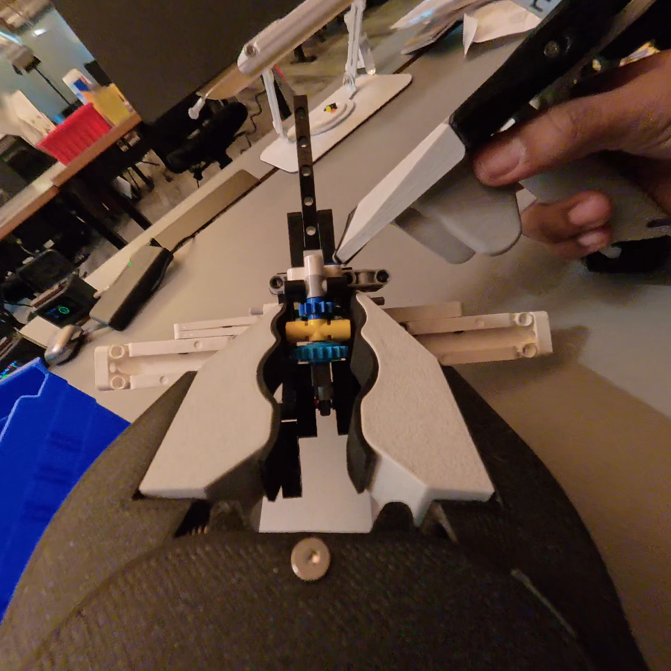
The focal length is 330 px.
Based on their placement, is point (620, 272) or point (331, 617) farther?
point (620, 272)

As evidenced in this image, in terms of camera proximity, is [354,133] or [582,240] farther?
[354,133]

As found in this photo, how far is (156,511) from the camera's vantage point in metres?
0.06

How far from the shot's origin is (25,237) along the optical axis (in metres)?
1.35

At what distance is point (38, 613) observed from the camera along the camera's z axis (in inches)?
1.76

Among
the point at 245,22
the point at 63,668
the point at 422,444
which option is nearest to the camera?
the point at 63,668

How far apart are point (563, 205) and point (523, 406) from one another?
100 mm

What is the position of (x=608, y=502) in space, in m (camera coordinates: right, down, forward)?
(0.114, 0.071, 0.145)

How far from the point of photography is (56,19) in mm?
3769

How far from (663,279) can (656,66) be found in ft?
0.36

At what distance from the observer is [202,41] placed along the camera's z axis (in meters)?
0.34

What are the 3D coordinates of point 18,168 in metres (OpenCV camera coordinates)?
(-2.225, -1.163, 2.150)

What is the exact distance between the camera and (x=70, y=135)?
1.29 meters

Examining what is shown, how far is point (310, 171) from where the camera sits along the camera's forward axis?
17.0 cm

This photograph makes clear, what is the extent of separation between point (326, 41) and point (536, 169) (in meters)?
5.13

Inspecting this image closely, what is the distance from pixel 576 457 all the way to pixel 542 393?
0.109 ft

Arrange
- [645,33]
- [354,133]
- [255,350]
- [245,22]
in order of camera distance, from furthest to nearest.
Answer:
[354,133], [245,22], [645,33], [255,350]

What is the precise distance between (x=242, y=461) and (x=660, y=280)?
0.24 meters

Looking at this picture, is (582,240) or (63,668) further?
(582,240)

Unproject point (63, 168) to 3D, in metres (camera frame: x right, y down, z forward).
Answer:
(-1.227, -0.747, 1.393)

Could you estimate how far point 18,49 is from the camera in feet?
9.86

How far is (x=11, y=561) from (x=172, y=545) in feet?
0.66

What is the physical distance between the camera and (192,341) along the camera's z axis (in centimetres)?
16.0
